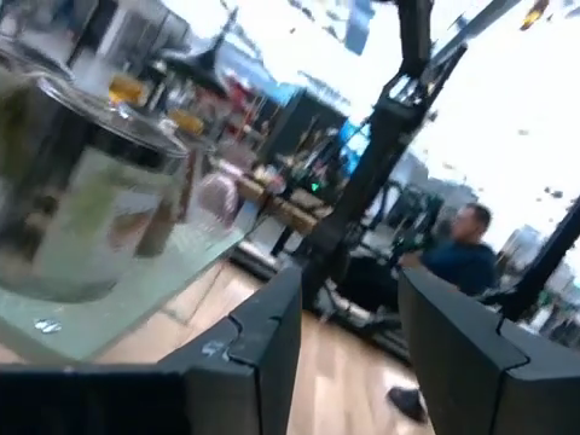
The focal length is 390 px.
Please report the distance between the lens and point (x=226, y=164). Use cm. 42.6
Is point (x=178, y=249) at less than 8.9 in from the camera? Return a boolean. False
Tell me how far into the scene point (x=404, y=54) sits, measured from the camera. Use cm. 61.4
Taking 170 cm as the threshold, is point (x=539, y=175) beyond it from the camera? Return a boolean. True
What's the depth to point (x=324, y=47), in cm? 367.3
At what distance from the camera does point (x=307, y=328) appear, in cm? 67.8
